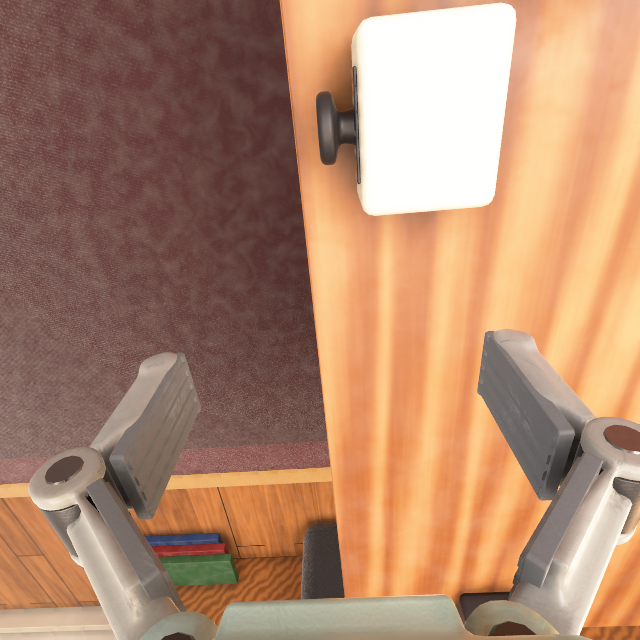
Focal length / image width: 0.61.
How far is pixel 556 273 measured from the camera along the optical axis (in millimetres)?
314

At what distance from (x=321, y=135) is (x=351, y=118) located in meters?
0.022

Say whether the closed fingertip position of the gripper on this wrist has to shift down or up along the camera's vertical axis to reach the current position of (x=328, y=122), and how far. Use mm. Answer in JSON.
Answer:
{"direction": "up", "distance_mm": 126}

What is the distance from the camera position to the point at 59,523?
0.289 feet

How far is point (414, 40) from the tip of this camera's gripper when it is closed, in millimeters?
173

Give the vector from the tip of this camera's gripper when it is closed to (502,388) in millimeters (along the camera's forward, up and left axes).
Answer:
(-20, -3, -48)

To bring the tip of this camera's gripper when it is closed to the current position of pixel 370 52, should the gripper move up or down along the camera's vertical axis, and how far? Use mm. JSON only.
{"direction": "up", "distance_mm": 151}

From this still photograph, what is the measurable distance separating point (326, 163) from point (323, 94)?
0.119ft

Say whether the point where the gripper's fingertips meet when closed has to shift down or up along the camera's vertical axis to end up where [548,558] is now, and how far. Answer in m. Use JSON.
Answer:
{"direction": "down", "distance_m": 0.022}

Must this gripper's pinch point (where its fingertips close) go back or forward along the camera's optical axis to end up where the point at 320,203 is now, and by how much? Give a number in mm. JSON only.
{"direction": "forward", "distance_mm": 154}

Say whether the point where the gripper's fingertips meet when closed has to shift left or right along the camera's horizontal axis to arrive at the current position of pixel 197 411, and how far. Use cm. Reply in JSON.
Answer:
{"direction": "left", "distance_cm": 4.7}

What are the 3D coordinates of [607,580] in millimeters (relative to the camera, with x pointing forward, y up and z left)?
(529, -344, -380)

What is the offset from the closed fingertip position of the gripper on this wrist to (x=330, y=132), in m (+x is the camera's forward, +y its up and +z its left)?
(0.087, 0.121, -0.001)

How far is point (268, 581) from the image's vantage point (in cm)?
174.8

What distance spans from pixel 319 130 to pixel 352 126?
21 mm

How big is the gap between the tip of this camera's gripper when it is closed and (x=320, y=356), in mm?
221

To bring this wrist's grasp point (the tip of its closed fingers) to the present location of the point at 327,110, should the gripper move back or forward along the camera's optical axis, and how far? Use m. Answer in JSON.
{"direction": "forward", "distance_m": 0.084}

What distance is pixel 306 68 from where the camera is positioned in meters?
0.249

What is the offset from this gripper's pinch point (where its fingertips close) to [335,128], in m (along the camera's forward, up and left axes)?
(0.090, 0.125, -0.004)

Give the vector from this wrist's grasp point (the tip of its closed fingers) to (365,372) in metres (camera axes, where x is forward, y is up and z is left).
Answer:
(0.229, -0.031, -0.037)
